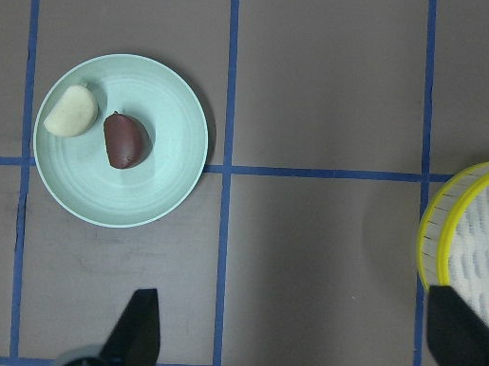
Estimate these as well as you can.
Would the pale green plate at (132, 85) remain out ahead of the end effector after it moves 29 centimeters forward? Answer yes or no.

Yes.

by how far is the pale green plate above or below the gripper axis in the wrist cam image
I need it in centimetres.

8.3 centimeters up.

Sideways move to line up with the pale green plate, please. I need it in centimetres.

16.3 centimeters left.

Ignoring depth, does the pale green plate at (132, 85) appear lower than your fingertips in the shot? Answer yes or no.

No.

